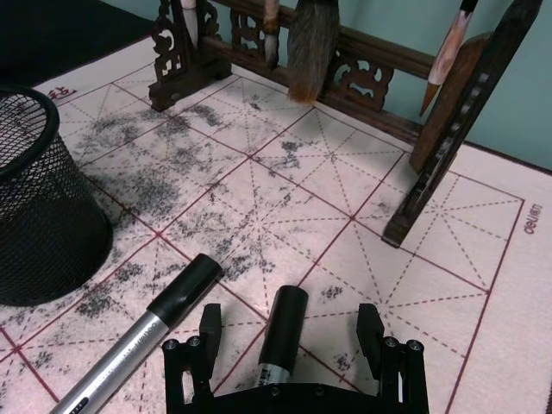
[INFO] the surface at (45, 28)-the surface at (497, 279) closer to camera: the surface at (497, 279)
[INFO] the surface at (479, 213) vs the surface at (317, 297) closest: the surface at (317, 297)
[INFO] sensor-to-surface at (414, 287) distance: 8.6 inches
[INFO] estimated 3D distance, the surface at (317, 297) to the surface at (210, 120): 7.9 inches
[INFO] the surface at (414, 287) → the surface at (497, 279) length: 2.2 inches
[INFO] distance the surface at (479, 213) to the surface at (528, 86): 4.4 inches
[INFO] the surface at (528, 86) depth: 10.6 inches
